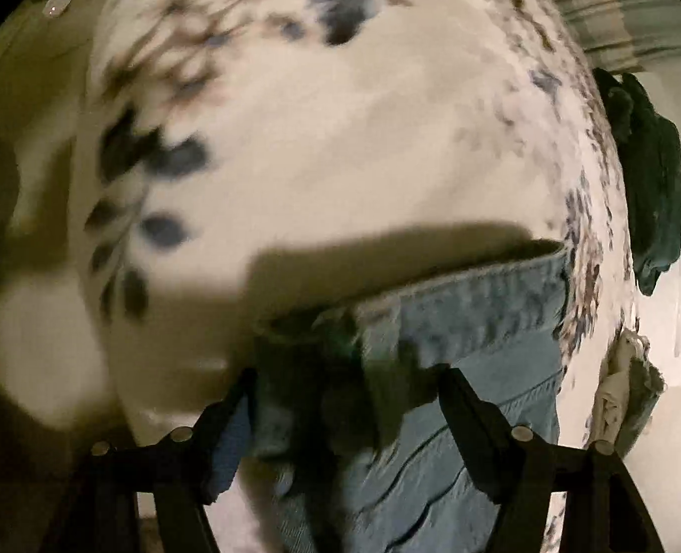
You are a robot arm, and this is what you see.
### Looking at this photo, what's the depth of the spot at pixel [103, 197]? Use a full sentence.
The spot at pixel [103, 197] sits 8 centimetres from the camera.

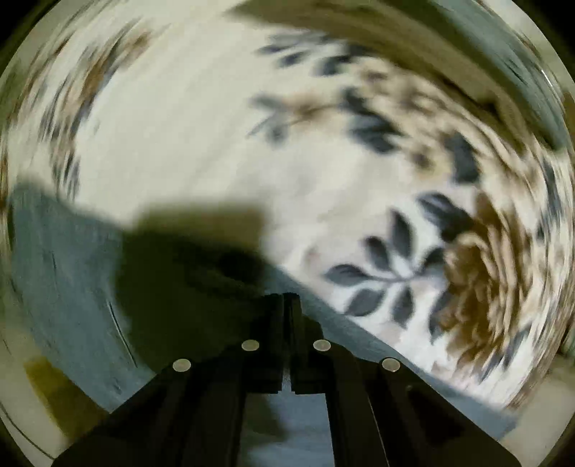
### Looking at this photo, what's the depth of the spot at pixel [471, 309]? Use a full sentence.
The spot at pixel [471, 309] sits 13 centimetres from the camera.

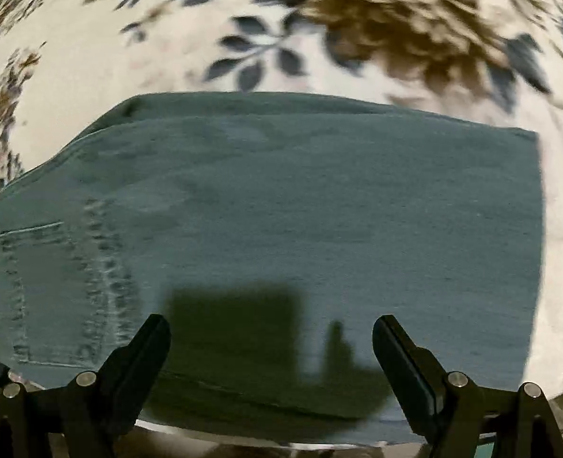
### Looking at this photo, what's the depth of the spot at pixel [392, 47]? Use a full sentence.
The spot at pixel [392, 47] sits 17 centimetres from the camera.

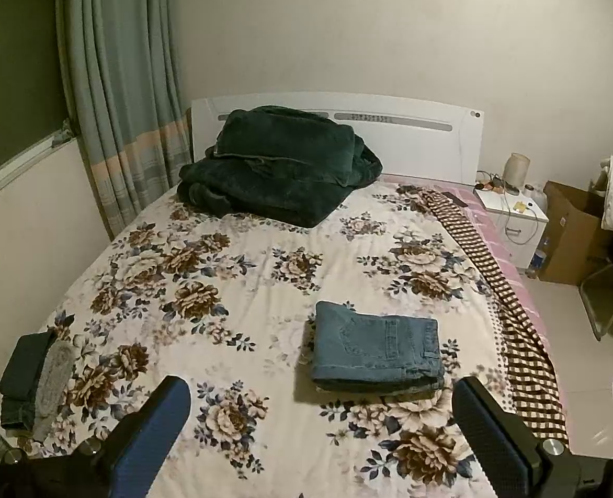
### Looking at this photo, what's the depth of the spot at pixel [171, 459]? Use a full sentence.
The spot at pixel [171, 459] sits 56 centimetres from the camera.

